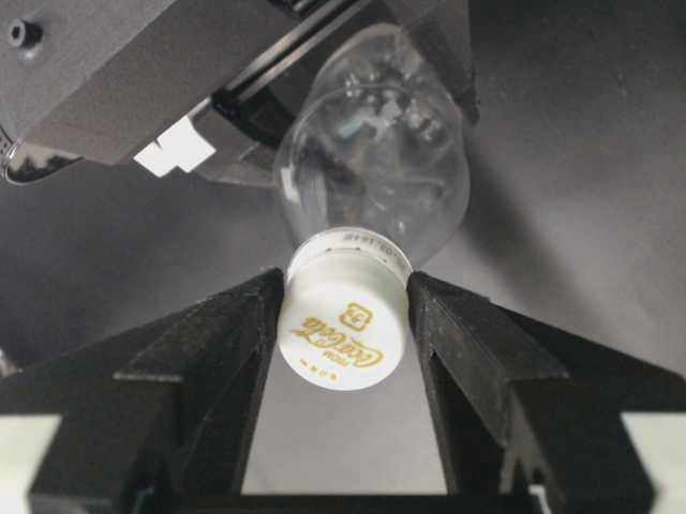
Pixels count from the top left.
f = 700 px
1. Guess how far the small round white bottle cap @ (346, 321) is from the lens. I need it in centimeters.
15.1 centimeters
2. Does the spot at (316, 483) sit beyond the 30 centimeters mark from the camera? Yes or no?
yes
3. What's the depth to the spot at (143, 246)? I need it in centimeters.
39.2 centimeters
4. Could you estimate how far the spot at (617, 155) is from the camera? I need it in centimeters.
33.0 centimeters
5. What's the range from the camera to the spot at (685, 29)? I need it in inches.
11.8 inches
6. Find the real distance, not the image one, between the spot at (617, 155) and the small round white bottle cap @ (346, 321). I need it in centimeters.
23.1 centimeters
